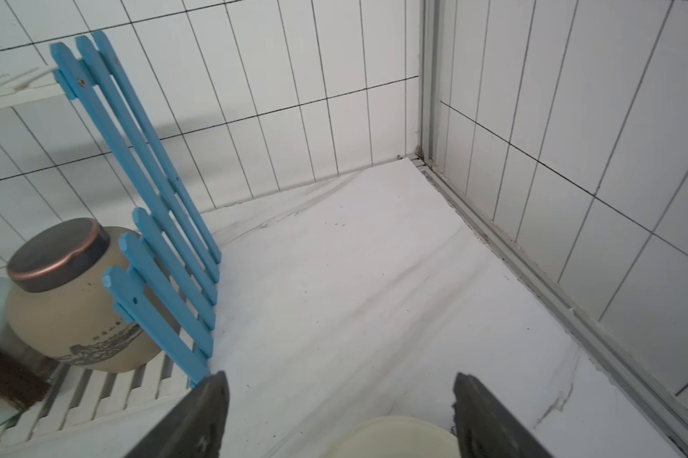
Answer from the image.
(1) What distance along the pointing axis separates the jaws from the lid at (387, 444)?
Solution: ~31mm.
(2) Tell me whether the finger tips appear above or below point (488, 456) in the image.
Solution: Above.
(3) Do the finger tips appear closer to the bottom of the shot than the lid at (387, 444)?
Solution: No.
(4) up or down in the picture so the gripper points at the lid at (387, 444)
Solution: Down.
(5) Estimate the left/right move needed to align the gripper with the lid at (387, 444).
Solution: Right 24mm.
